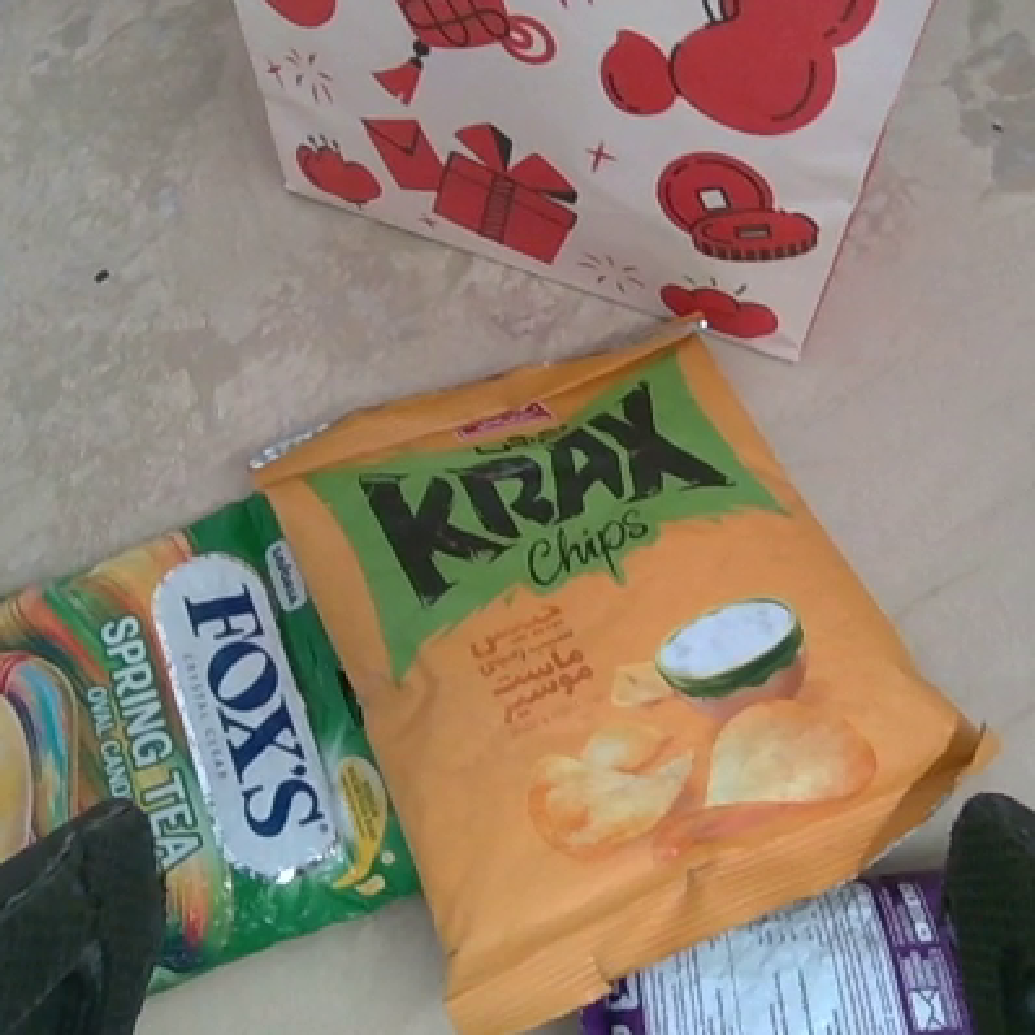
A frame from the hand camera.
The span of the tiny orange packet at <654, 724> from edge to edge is 14.3 cm.
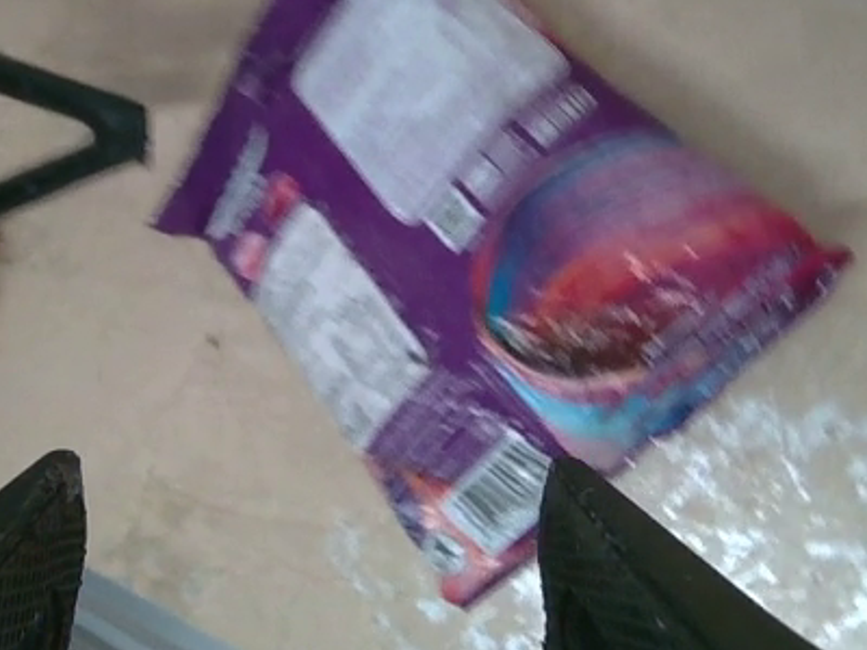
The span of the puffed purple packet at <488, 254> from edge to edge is 15.5 cm.
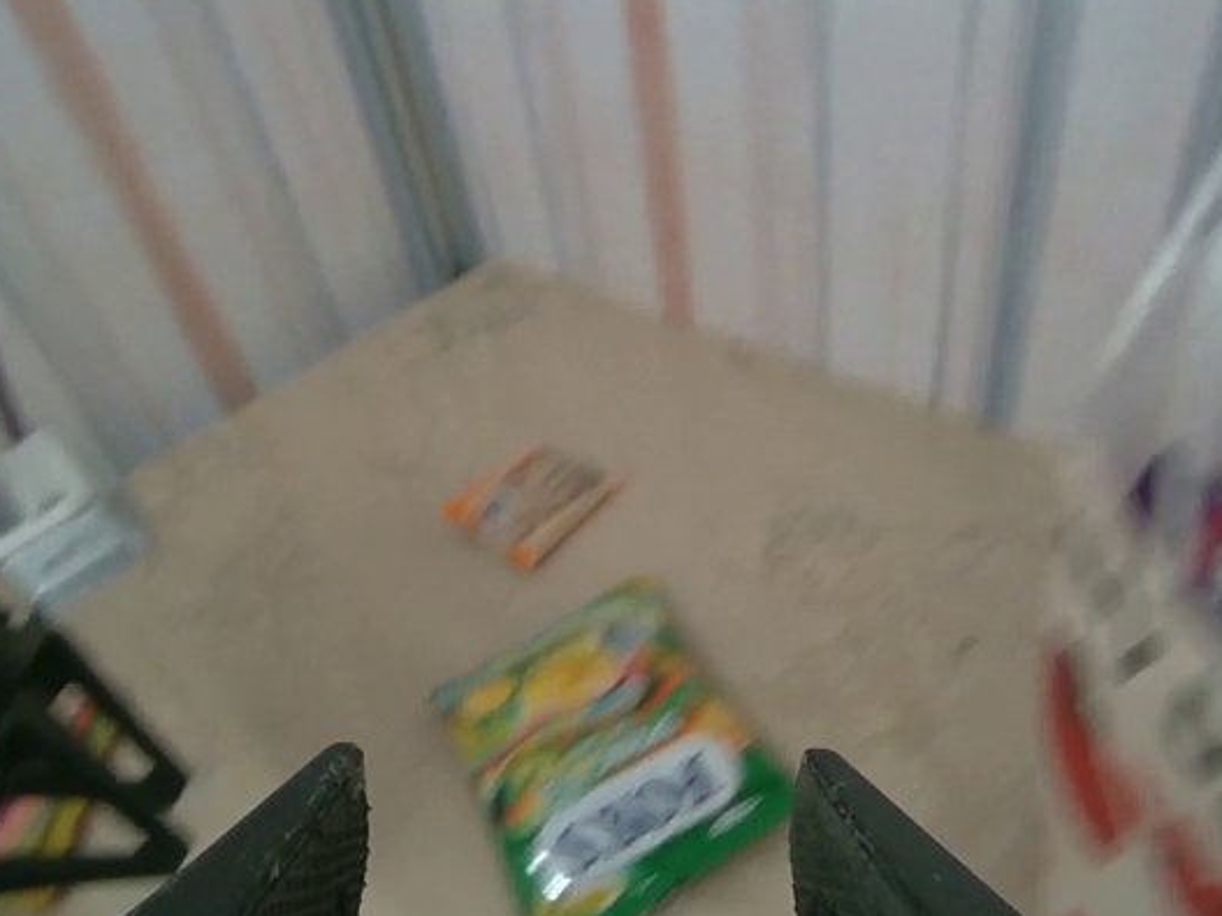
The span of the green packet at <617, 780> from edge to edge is 12.0 cm.
